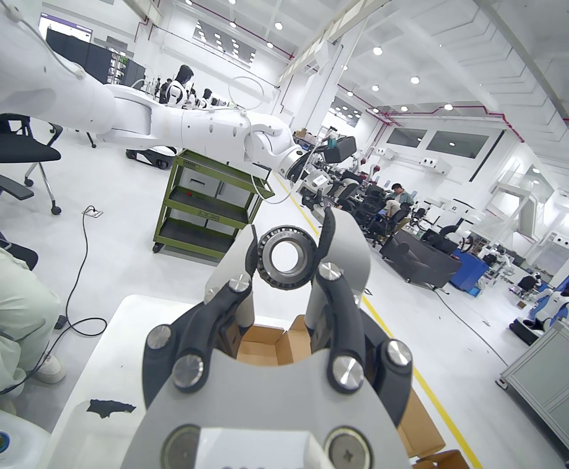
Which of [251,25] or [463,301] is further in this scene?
[251,25]

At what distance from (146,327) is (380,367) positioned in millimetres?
615

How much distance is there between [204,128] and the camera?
429 millimetres

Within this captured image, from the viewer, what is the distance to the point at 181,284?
1435 millimetres

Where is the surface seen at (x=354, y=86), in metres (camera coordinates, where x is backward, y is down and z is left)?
(-6.359, -4.403, -2.444)

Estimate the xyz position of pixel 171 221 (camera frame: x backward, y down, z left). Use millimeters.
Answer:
(-1768, -52, 880)

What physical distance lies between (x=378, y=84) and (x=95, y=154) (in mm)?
6980

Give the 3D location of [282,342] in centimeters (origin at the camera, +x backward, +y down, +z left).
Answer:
(-58.4, 31.9, -1.7)

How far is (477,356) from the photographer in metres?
2.029

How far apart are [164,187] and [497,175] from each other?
6816 millimetres

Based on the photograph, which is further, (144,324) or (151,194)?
(151,194)

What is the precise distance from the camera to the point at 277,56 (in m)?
6.369

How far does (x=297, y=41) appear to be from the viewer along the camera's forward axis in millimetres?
5646

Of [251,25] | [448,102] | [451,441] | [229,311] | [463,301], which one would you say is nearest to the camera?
[229,311]

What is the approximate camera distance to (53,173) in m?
1.879

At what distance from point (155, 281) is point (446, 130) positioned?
7803mm

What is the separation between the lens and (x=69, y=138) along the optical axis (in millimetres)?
2657

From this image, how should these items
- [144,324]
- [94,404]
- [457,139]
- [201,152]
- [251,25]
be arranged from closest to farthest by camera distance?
[94,404] < [201,152] < [144,324] < [457,139] < [251,25]

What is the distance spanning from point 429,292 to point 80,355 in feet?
12.305

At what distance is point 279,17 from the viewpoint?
199.80 inches

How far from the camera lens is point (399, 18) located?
327.0 cm

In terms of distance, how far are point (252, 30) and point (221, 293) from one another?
849.7cm
